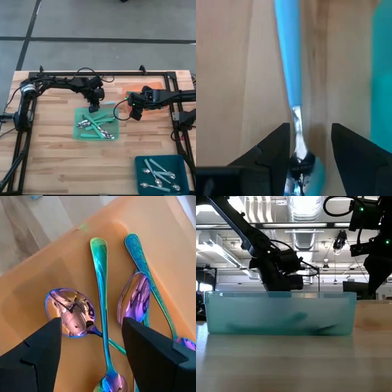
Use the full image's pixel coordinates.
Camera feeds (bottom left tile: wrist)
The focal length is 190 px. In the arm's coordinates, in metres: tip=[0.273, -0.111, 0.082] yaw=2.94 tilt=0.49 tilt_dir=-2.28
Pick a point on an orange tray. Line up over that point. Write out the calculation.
Orange tray: pixel (10, 290)
Where the gripper would land: (74, 321)
Error right in the picture ≈ -0.056 m
Error up in the picture ≈ 0.028 m
Picture right, in the arm's axes = (cos(yaw), sin(yaw)) = (cos(2.94), sin(2.94)) = (-0.980, 0.200)
Picture up, in the arm's axes = (-sin(yaw), cos(yaw)) = (-0.200, -0.980)
Move = error right × picture right + error up × picture up = -0.056 × (-0.980, 0.200) + 0.028 × (-0.200, -0.980) = (0.049, -0.039) m
Target = tip + move = (0.273, -0.111) + (0.049, -0.039) = (0.322, -0.150) m
Distance to move = √(0.049² + (-0.039)²) = 0.063 m
Lined up before moving (within 0.02 m)? 0.063 ≥ 0.02, so no
